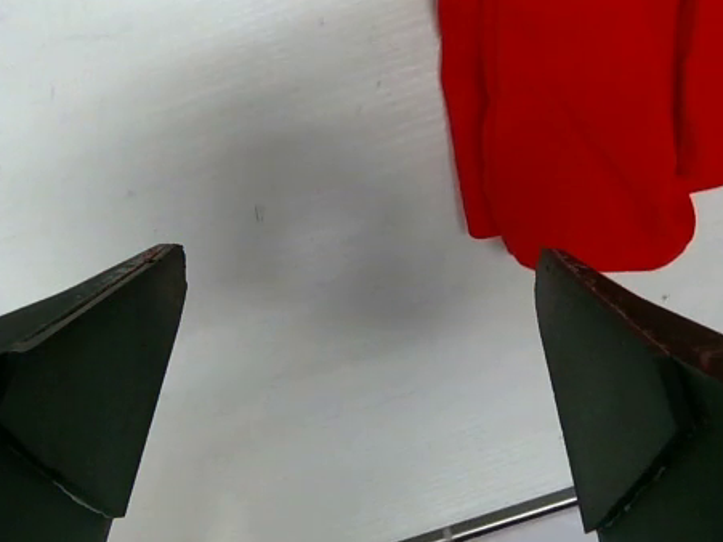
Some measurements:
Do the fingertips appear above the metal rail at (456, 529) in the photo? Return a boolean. True
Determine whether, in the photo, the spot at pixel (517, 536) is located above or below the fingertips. Below
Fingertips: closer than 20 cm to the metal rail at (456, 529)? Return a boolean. False
